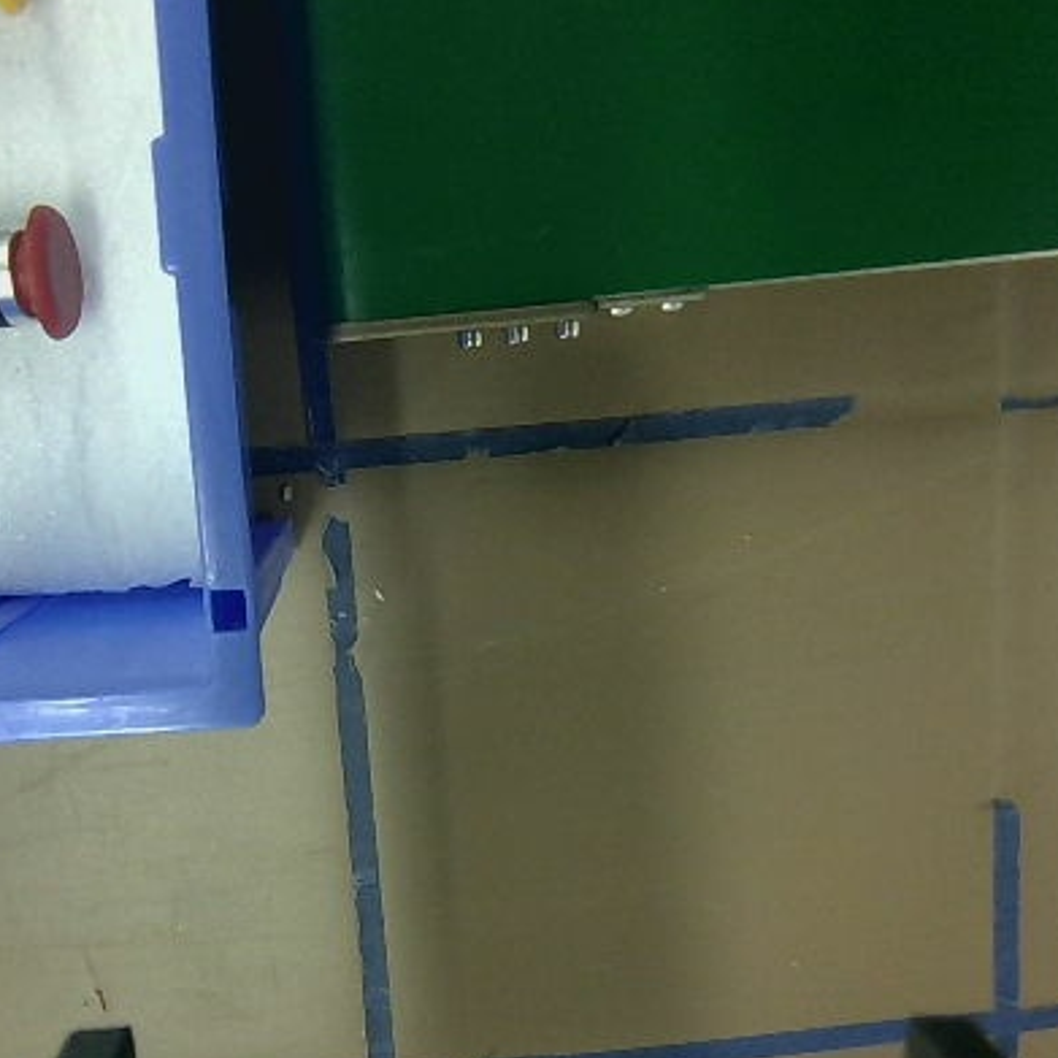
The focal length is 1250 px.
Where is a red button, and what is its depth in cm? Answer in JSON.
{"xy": [41, 269], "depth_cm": 36.2}
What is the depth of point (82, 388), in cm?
39.7
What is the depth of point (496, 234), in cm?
34.9
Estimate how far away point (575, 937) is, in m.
0.471
